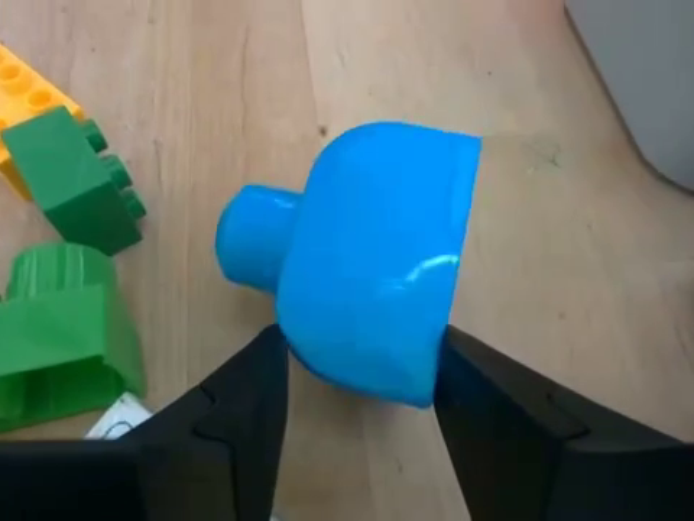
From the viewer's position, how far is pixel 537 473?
0.211 ft

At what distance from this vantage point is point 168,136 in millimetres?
164

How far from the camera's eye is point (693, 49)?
155 millimetres

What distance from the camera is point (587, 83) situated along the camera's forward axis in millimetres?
201

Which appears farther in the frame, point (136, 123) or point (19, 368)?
point (136, 123)

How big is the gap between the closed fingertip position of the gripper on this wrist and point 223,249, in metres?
0.038

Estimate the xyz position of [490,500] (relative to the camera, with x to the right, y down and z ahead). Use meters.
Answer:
(0.023, 0.039, 0.077)

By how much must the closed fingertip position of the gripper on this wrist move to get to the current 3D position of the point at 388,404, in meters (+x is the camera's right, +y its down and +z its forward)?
(0.009, 0.021, 0.022)

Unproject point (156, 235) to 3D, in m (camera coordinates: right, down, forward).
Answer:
(-0.061, -0.008, 0.146)

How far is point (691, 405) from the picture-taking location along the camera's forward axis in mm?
143

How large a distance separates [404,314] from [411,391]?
0.61 inches

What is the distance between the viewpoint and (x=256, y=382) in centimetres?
7.3

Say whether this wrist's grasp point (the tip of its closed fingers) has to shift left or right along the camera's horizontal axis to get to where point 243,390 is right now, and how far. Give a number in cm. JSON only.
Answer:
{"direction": "left", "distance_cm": 1.8}

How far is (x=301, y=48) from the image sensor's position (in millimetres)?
192

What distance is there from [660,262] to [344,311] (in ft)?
0.418

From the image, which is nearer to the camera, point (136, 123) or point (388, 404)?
point (388, 404)

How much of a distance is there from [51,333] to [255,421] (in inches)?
2.36

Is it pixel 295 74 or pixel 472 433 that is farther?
pixel 295 74

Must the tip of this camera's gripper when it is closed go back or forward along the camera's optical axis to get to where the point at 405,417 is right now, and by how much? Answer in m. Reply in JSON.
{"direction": "forward", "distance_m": 0.021}

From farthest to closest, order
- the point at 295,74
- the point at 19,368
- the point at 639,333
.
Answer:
the point at 295,74
the point at 639,333
the point at 19,368

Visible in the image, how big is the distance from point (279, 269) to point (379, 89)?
0.110 m

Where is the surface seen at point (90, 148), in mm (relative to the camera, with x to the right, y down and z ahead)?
(-70, -30, 121)

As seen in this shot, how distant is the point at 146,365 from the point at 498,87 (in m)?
0.167

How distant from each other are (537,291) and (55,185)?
14.4 centimetres

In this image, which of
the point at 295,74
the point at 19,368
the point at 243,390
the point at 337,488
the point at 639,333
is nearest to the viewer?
the point at 243,390

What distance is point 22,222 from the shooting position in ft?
0.468

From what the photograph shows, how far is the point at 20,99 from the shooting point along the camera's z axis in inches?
5.46
